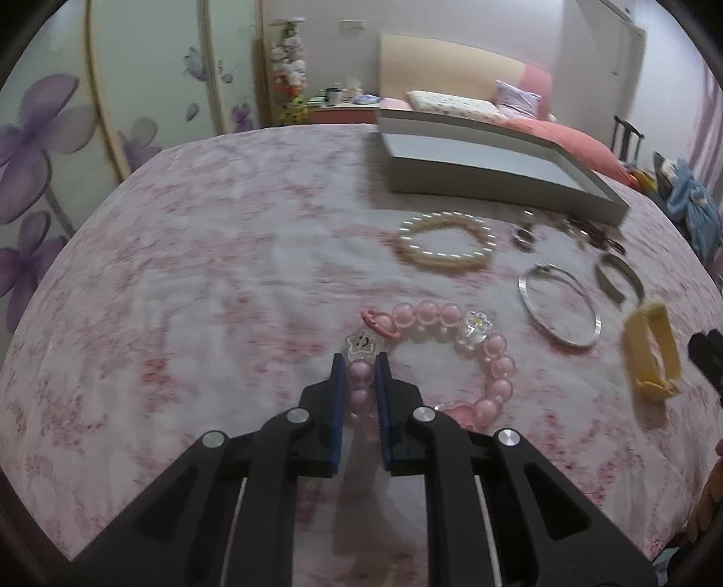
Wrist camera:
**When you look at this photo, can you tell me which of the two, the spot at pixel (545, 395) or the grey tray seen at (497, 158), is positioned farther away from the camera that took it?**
the grey tray seen at (497, 158)

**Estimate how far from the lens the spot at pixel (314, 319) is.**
14.9 centimeters

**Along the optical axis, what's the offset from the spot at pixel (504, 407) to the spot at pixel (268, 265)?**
5.9 centimeters

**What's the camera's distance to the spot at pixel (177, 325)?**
14.1 centimeters

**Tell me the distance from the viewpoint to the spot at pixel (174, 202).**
23.7 centimeters

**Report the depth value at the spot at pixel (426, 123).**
35.0 centimeters

